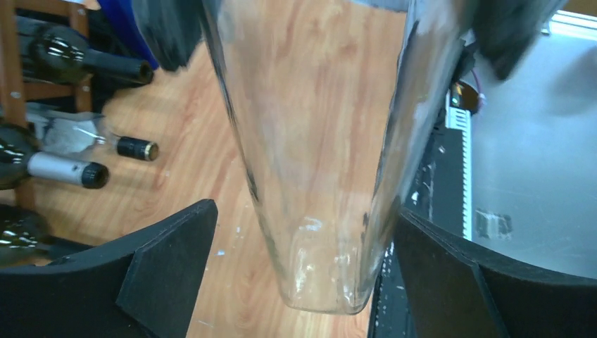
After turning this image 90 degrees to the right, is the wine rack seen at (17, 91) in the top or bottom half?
top
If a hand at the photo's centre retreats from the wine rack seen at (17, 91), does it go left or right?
right
